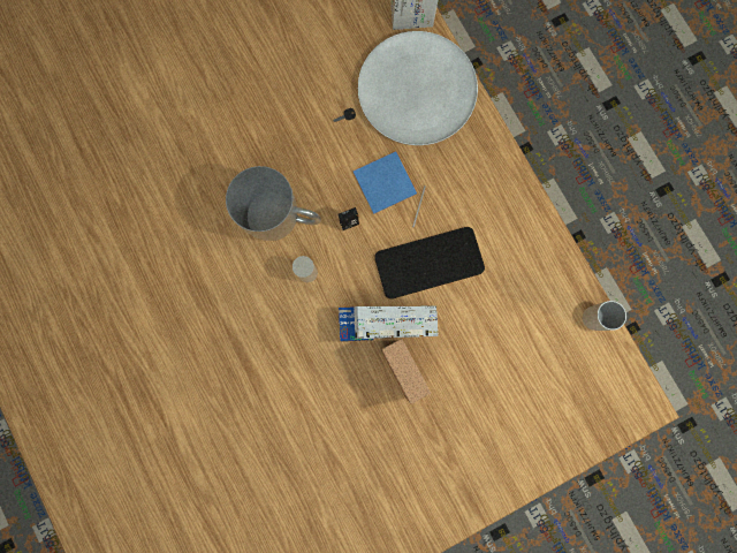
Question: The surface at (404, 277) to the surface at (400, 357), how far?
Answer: 16.0 centimeters.

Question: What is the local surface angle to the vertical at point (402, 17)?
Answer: 0 deg.

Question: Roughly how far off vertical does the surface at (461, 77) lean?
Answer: 76 deg.

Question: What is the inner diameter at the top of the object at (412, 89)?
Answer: 18.9 centimeters.

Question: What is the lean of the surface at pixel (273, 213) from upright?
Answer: 90 deg.

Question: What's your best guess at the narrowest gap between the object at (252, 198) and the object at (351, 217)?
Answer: 2.6 centimeters.

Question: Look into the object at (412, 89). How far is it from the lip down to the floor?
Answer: 1.6 centimeters.

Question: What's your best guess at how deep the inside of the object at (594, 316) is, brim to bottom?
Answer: 6.5 centimeters.

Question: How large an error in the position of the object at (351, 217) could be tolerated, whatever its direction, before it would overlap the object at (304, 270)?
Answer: 7.0 centimeters.

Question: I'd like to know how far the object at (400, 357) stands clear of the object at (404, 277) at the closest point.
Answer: 6.4 centimeters.

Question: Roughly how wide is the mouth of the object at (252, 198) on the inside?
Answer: 9.2 centimeters.

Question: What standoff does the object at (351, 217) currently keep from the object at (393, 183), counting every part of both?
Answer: 2.7 centimeters.

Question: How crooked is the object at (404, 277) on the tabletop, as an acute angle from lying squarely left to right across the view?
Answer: 16 deg.

